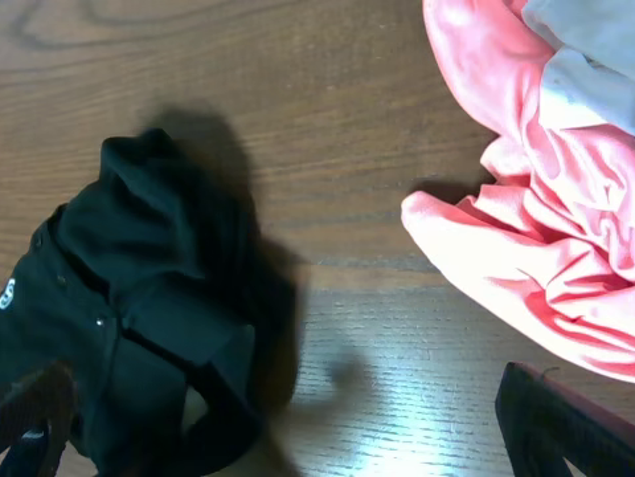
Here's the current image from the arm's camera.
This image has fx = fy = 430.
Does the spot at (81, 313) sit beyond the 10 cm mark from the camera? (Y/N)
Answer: Y
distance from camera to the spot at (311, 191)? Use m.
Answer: 0.287
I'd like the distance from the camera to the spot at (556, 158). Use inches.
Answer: 8.3
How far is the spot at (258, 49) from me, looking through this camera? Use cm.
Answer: 29.6
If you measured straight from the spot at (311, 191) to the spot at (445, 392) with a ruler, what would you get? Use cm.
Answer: 14.9
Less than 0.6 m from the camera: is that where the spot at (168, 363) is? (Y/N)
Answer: Y
